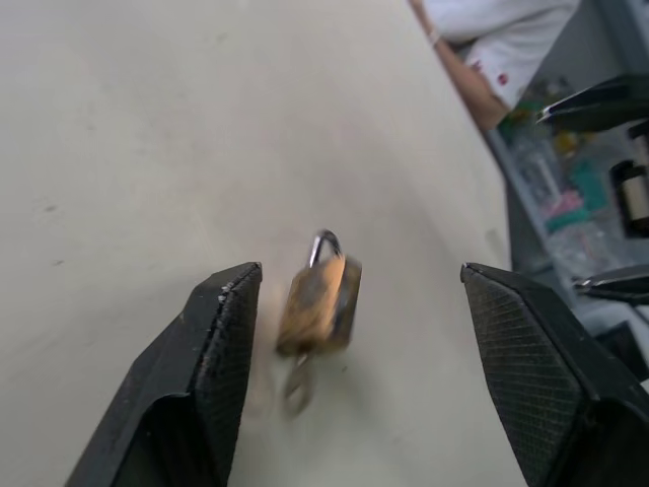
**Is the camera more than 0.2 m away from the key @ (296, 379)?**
No.

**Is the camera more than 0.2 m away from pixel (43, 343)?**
No.

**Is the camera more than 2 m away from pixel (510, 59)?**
No.

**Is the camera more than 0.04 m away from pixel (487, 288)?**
Yes.

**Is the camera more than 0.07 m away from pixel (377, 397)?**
Yes.

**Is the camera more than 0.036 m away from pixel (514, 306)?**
Yes.

